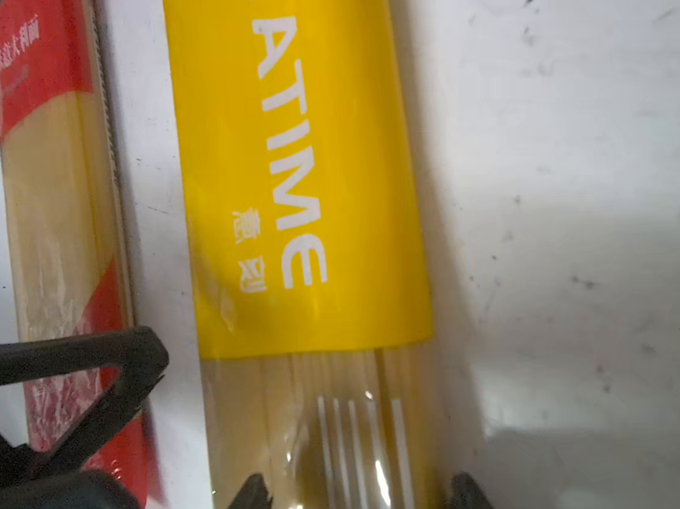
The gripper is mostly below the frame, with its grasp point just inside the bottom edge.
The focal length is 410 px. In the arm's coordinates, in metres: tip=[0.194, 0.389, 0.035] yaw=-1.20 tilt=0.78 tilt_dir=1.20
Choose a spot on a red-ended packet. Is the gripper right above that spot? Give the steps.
Red-ended packet: pixel (63, 212)
Where the gripper would land: (354, 493)
Gap right in the image ≈ -0.162 m
Gap up in the image ≈ 0.075 m
Image right, in the arm's axes = (cos(yaw), sin(yaw)) = (cos(-1.20), sin(-1.20)) = (0.362, -0.932)
Image up, in the arm's axes = (-sin(yaw), cos(yaw)) = (0.932, 0.362)
Move = gap right × image right + gap up × image up = -0.162 × (0.362, -0.932) + 0.075 × (0.932, 0.362) = (0.011, 0.178) m
Goal = tip + move = (0.194, 0.389) + (0.011, 0.178) = (0.205, 0.567) m
Distance to move = √(0.011² + 0.178²) = 0.178 m
Lined up (within 0.02 m)? 0.178 ≥ 0.02, so no
